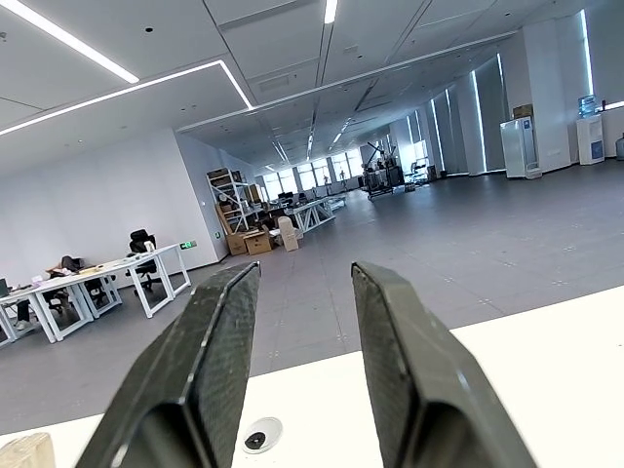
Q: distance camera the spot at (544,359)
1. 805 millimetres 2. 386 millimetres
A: 2
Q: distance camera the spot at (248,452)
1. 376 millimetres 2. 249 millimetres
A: 1
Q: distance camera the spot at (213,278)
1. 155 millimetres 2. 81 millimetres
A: 2
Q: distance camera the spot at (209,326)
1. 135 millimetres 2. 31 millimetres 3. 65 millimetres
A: 3
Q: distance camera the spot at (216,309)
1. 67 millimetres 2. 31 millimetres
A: 1
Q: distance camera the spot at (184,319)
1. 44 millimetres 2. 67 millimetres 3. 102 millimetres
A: 2
